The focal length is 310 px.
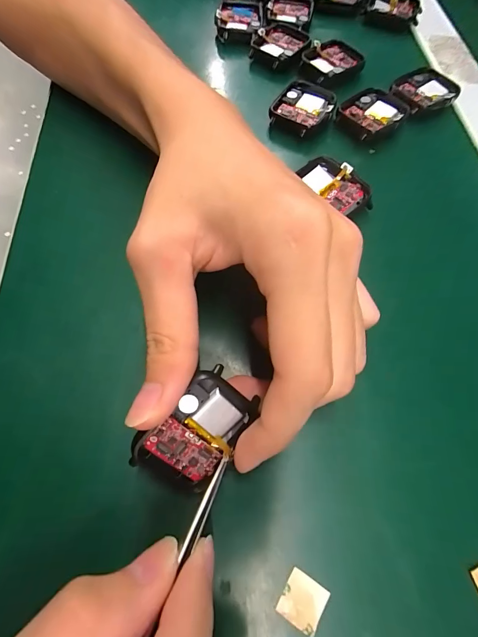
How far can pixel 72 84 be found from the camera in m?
0.20

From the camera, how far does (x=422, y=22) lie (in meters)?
0.27

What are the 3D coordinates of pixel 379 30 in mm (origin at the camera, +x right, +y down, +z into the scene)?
(124, -254, 272)

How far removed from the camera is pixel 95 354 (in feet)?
0.49

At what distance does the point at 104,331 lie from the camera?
6.08 inches

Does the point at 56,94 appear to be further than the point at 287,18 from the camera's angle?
No

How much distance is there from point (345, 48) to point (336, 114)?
0.255 ft

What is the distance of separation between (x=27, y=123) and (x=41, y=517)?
5.413 ft

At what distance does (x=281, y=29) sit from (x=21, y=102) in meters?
1.61

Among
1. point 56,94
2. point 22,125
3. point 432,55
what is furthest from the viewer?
point 22,125

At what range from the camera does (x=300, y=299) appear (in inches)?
3.69

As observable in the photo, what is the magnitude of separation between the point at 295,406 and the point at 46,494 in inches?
4.56

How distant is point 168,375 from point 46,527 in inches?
3.50

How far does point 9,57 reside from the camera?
133.5cm

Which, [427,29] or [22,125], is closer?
[427,29]

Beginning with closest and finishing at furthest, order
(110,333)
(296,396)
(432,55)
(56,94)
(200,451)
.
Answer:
(296,396) < (200,451) < (110,333) < (56,94) < (432,55)

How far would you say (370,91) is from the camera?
0.719ft

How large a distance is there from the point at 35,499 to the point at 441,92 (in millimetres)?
352

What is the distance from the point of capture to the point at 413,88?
22.9 cm

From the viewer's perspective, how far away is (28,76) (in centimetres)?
133.5

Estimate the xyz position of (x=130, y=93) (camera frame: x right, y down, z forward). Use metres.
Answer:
(-0.055, -0.113, 0.156)

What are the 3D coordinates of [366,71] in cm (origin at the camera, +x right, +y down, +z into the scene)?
(9.8, -19.0, 23.8)

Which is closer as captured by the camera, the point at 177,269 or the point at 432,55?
the point at 177,269
